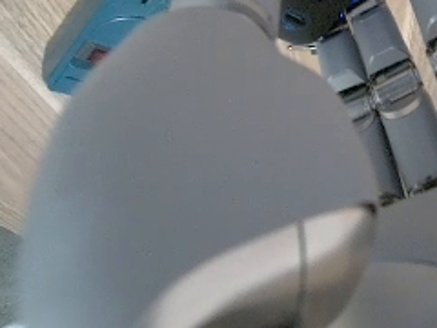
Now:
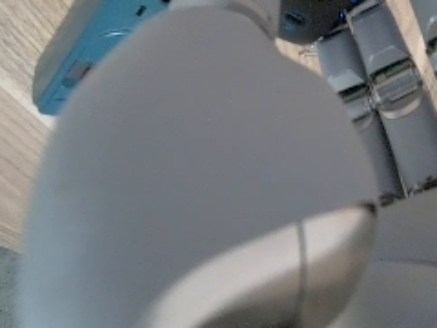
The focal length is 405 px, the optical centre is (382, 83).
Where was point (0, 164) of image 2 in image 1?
[5, 141]
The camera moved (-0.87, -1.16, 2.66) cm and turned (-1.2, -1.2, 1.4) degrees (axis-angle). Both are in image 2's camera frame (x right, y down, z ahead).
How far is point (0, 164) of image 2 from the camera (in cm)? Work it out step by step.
In image 1: (5, 141)
Lens distortion: small, but non-square pixels can throw off triangulation
Estimated depth ≈ 27.7 cm
